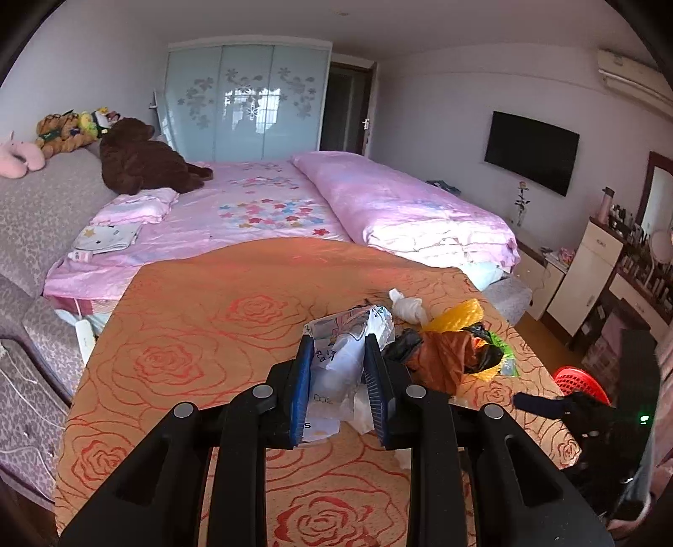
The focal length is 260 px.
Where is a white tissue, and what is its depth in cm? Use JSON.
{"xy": [410, 310], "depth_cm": 32.9}
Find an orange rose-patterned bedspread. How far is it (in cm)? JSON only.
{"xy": [200, 329], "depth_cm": 27.0}
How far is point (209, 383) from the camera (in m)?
0.216
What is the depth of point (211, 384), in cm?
21.6
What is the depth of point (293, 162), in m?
2.000
